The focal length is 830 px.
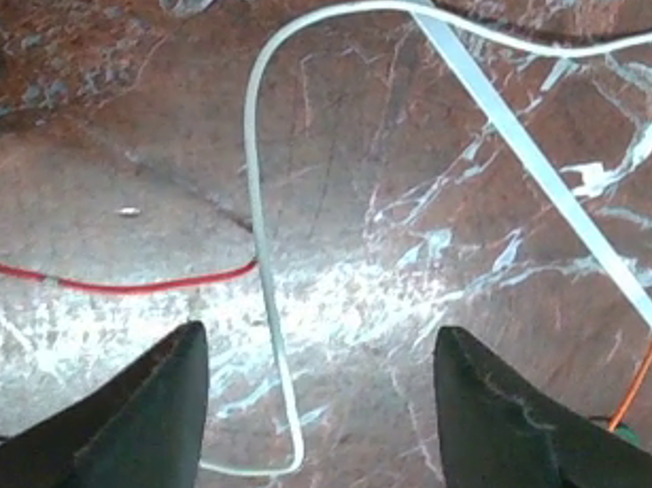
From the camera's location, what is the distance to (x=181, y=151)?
175 millimetres

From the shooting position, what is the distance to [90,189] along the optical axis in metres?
0.172

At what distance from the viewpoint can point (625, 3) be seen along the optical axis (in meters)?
0.198

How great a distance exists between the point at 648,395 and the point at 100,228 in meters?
0.190

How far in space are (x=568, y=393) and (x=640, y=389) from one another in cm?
3.0

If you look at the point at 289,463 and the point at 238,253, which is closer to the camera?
the point at 238,253

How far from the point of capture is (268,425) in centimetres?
21.9

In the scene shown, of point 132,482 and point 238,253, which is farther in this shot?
point 238,253

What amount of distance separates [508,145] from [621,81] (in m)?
0.034

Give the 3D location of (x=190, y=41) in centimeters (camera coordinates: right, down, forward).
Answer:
(-2.7, -4.0, 16.5)

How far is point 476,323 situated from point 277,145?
83 millimetres

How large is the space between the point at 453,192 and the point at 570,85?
39 millimetres

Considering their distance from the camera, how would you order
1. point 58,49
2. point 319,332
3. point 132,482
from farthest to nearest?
1. point 319,332
2. point 58,49
3. point 132,482

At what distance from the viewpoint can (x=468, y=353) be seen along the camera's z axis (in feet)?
0.416

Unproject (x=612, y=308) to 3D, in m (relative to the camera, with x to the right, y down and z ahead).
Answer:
(0.085, 0.019, 0.247)

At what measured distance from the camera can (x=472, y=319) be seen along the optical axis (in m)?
0.228

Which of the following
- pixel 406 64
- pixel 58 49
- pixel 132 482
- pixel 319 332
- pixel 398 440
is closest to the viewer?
pixel 132 482

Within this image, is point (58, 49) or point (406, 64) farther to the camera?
point (406, 64)

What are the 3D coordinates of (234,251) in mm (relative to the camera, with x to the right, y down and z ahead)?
(-21, 2, 191)

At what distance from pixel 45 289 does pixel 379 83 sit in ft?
0.280

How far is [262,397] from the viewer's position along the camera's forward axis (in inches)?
8.43

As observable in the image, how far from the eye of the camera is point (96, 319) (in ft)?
0.612

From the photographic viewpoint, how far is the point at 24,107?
15.9cm
